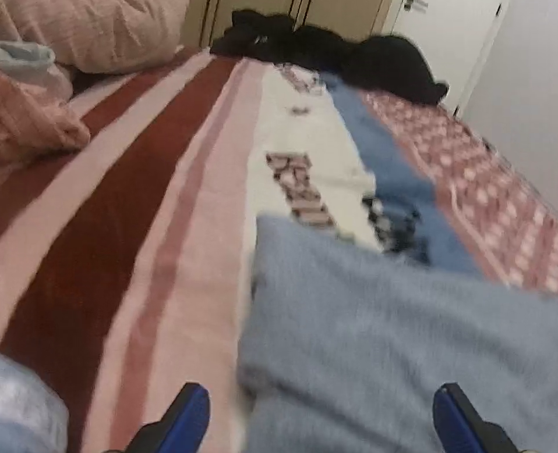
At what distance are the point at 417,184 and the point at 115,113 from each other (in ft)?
1.450

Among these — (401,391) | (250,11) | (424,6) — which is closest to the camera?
(401,391)

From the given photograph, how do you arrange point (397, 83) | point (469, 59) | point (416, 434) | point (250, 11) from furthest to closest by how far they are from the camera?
point (469, 59) > point (250, 11) > point (397, 83) > point (416, 434)

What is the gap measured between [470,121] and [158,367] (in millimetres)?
2930

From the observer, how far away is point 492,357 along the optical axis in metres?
0.190

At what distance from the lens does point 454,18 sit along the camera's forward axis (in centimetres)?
210.8

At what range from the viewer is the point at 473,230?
0.361 meters

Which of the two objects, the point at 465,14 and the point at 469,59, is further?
the point at 469,59

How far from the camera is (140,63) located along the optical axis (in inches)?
27.00

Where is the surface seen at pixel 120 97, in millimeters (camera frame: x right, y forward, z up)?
(-277, 553, 233)

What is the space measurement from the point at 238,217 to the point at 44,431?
22.8cm

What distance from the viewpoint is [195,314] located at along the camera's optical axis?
0.686 ft

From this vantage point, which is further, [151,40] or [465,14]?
[465,14]

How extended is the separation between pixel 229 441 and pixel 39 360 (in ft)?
0.383

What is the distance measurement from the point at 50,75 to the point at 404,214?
542mm

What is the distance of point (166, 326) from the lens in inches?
7.76

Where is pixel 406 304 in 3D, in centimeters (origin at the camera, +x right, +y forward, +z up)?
(8.3, 21.7, -4.9)

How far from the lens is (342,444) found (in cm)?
12.4

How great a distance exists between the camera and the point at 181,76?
2.267ft

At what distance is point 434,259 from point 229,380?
0.215 meters

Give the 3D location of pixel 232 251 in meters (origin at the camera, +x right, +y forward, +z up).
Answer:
(-0.034, 0.264, -0.018)

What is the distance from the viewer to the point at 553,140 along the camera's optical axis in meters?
1.619

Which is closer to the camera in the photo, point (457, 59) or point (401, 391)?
point (401, 391)
